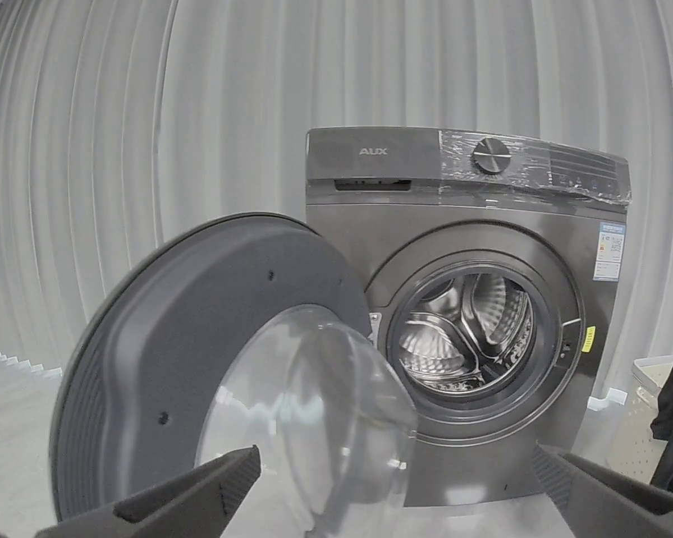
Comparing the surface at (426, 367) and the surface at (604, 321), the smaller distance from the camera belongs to the surface at (604, 321).
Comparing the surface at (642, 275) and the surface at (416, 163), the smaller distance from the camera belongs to the surface at (416, 163).
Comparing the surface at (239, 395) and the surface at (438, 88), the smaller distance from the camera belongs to the surface at (239, 395).
